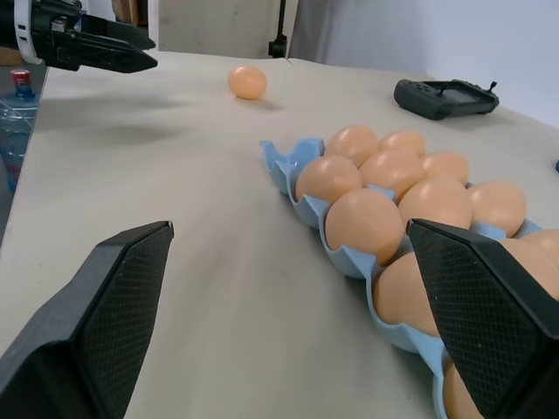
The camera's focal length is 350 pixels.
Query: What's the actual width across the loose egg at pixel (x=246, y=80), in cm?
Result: Roughly 5.0 cm.
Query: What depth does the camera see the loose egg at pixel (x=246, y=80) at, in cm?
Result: Close to 43.5 cm.
